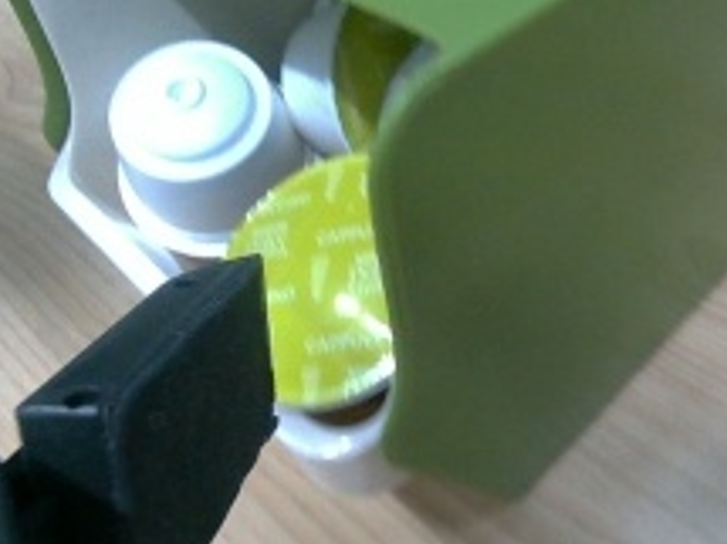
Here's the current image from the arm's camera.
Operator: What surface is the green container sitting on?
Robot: a light wood-grain surface
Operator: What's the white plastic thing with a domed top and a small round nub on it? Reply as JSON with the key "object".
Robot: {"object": "capsule"}
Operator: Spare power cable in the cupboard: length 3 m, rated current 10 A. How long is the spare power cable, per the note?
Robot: The spare power cable is 3 m long.
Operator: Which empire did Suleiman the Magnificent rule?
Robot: the Ottoman Empire
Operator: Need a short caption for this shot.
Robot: Gripper reaching for a coffee capsule
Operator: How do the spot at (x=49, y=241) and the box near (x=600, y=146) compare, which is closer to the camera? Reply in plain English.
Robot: When the spot at (x=49, y=241) and the box near (x=600, y=146) are compared by distance to the camera, the closer is the box near (x=600, y=146).
